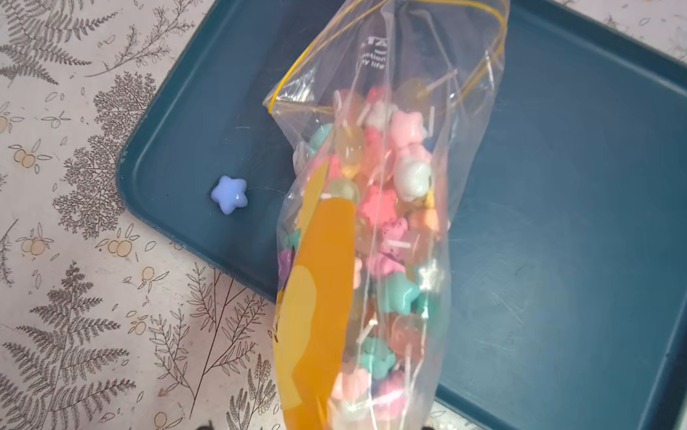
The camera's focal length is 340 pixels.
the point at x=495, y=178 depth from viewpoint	23.9 cm
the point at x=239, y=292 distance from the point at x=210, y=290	1.9 cm
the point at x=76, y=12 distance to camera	25.9 cm
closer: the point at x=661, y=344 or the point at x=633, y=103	the point at x=661, y=344
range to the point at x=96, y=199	22.4 cm
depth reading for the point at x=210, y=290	21.3 cm
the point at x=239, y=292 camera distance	21.4 cm
